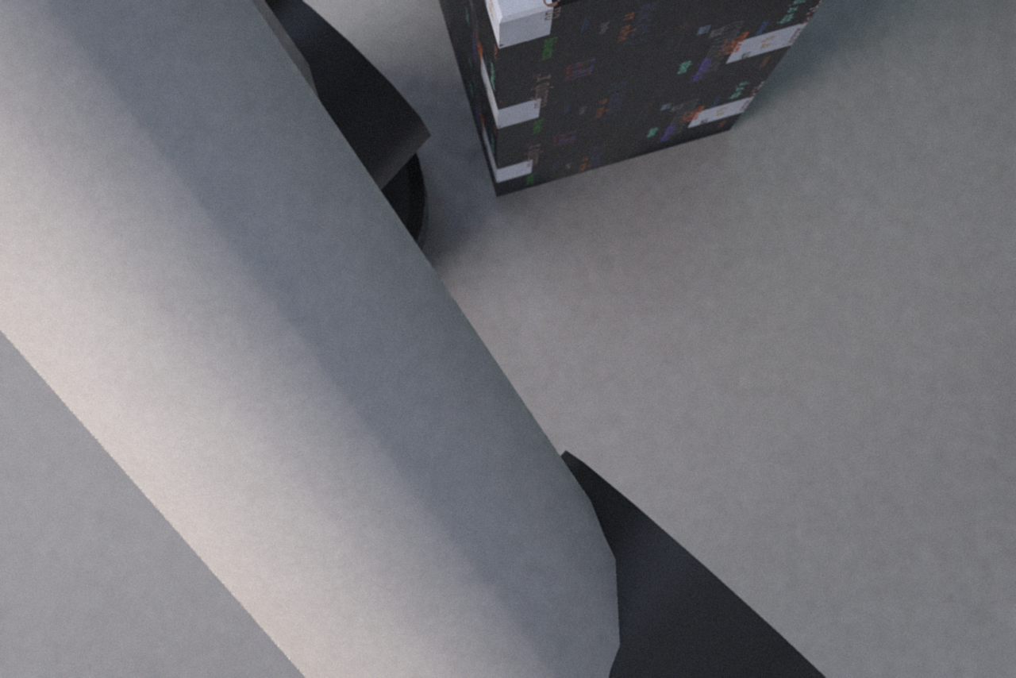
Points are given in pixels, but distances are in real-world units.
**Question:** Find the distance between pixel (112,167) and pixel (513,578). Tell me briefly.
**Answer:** It comes to 6.8 centimeters.

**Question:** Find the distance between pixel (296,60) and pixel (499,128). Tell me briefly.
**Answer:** It comes to 6.1 centimeters.

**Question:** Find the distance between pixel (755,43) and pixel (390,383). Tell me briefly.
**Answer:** It comes to 22.0 centimeters.

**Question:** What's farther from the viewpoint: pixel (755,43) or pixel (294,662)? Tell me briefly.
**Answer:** Pixel (755,43) lies farther out.

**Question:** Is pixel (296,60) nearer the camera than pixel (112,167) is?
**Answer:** no

